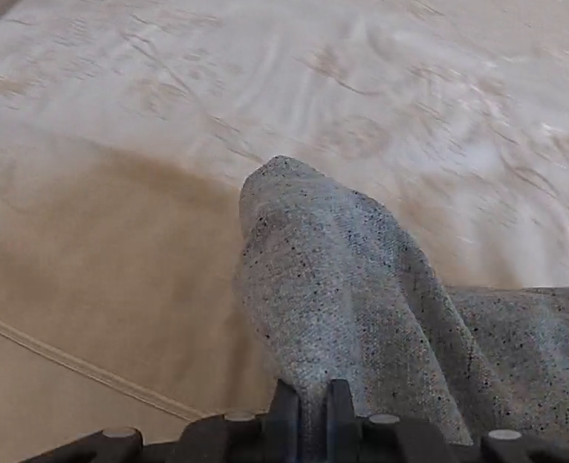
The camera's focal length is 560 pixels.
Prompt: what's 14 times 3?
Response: 14 times 3 is 42.

Prompt: Given the spot at pixel <376, 177> and the spot at pixel <172, 268>, return the one closer to the camera. Answer in JSON.
Response: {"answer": "spot at pixel <172, 268>"}

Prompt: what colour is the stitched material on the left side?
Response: beige or tan

Prompt: I'd like the distance from the camera to the spot at pixel <405, 142>. (Unit: millimetres) Answer in JSON.
Response: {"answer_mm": 409}

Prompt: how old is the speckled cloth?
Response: can't tell from a photo

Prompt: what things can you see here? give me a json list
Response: ["grey speckled cloth", "black gripper fingers", "tan fabric with a stitched seam", "pale shiny patterned fabric"]

Prompt: Estimate how far from the lens the spot at pixel <469, 129> is. (Unit: millimetres) Answer in JSON.
Response: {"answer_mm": 428}

Prompt: Is the spot at pixel <165, 209> or is the spot seen at <389, 24> the farther one from the camera? Answer in JSON.
Response: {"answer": "spot seen at <389, 24>"}

